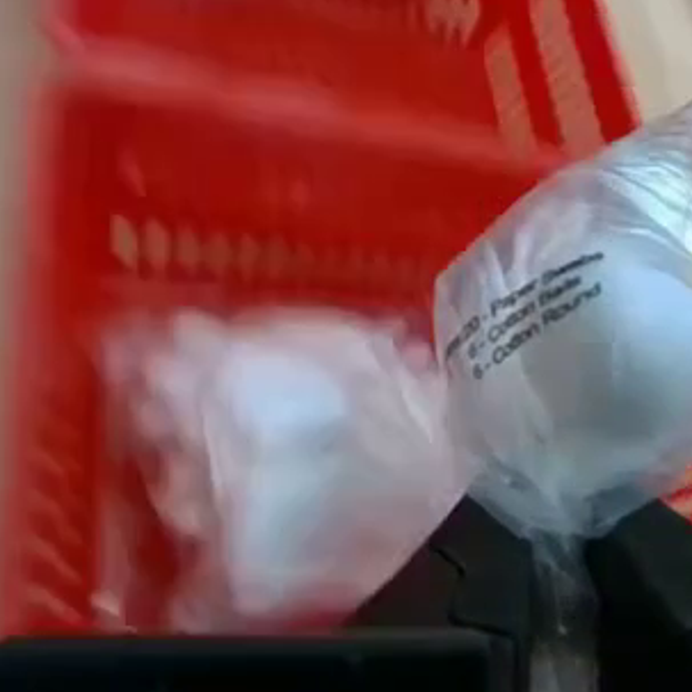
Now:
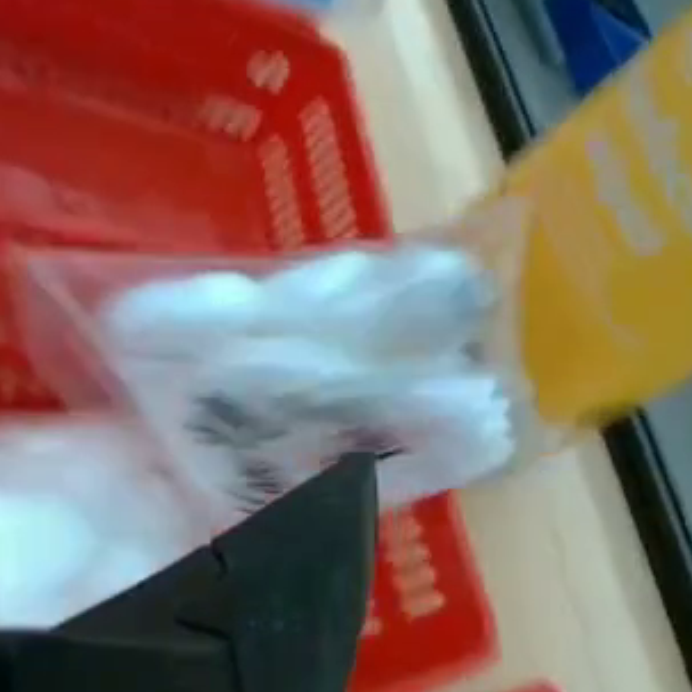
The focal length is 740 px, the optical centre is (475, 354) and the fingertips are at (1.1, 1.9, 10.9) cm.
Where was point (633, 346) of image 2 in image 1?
out of view
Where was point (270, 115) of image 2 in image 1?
[492, 4]
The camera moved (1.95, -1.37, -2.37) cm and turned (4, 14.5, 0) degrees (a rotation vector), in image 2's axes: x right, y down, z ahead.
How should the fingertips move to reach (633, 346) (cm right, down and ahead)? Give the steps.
In image 1: out of view, so can't triangulate
Depth ~ 26.2 cm
Right of the camera = (x - centre x) * depth / focal length = (633 - 475) * 26.2 / 740 = 5.6 cm
Down from the camera = (y - centre y) * depth / focal length = (346 - 354) * 26.2 / 740 = -0.3 cm
Offset = (right, down, depth) - fingertips = (5.6, -0.3, 26.2) - (1.1, 1.9, 10.9) = (4.5, -2.2, 15.3) cm
Is that point where the fingertips would close? no
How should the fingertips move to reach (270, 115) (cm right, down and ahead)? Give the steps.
In image 1: (492, 4)
Lens distortion: small
Corrected for the turn = (492, 4) rotated by (-4, -14.5, 0) degrees = (304, 57)
Disparity in y = 57 - 115 = -58 px
Pixels from centre = 57 - 354 = -297 px
Depth = (focal length * move down - pixels from centre * move ahead) / disparity = (740 * (-1.37) - (-297) * (-2.37)) / (-58) = (-1013.8 - 703.89) / (-58) = -1717.69 / (-58) = 29.6 cm
Right of the camera = (x - centre x) * depth / focal length = (270 - 475) * 29.6 / 740 = -8.2 cm
Down from the camera = (y - centre y) * depth / focal length = (115 - 354) * 29.6 / 740 = -9.6 cm
Offset = (right, down, depth) - fingertips = (-8.2, -9.6, 29.6) - (1.1, 1.9, 10.9) = (-9.3, -11.5, 18.7) cm
Is that point where the fingertips would close? no
